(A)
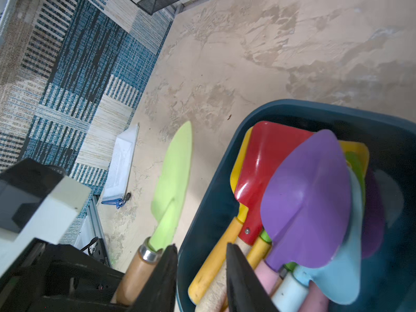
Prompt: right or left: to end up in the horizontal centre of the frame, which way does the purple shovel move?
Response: left

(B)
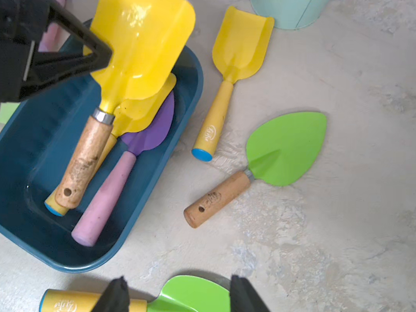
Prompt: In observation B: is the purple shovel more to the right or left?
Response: left

